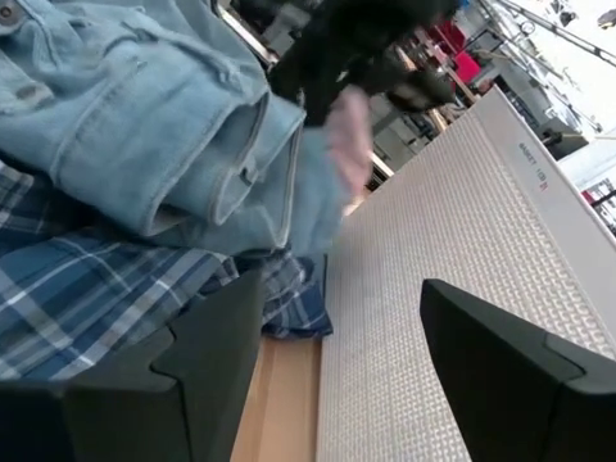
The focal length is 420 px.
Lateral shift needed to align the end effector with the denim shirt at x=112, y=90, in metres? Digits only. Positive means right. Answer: -0.080
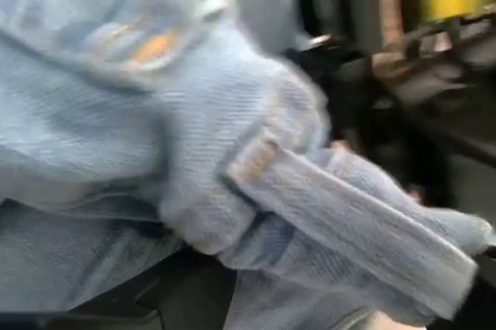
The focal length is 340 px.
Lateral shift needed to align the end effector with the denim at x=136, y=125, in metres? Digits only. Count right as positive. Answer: -0.044
